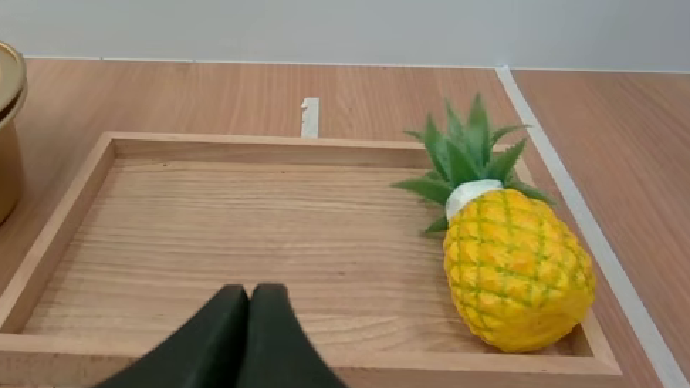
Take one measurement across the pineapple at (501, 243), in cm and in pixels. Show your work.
Actual size ≈ 9.9 cm
Edge pixels: (445, 134), (553, 342)
Size in pixels = sqrt((553 - 445)^2 + (342 - 134)^2) = 234 px
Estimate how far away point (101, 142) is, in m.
0.340
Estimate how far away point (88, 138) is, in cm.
38.3
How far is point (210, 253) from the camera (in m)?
0.284
